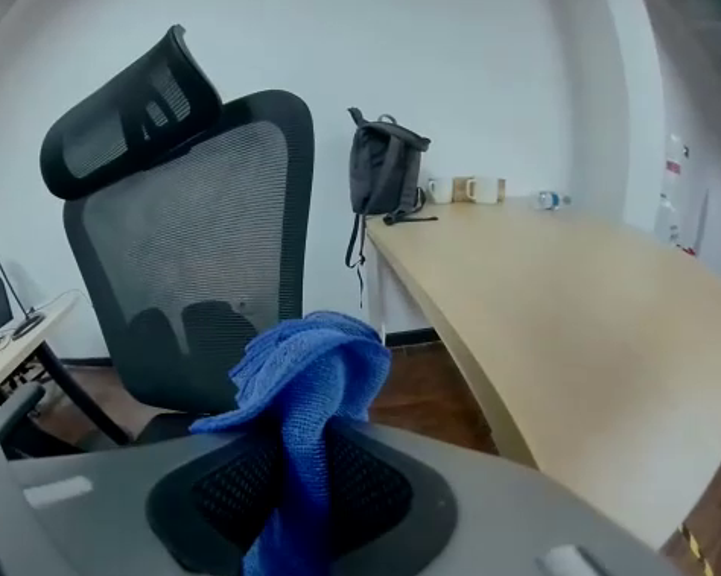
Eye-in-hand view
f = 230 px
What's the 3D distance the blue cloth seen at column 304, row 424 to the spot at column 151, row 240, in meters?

around 0.355 m

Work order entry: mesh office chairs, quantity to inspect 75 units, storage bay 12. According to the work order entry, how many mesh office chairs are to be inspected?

75 units.

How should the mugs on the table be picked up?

Each mug should be grasped securely by its handle or body and kept upright.

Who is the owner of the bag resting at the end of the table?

The photo cannot show this.

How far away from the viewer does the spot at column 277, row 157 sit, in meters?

around 0.236 m

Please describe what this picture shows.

The picture shows an office area with a black mesh chair, a blue cloth held in the foreground, and a light wooden table bearing a dark backpack, mugs and a clear plastic bottle.

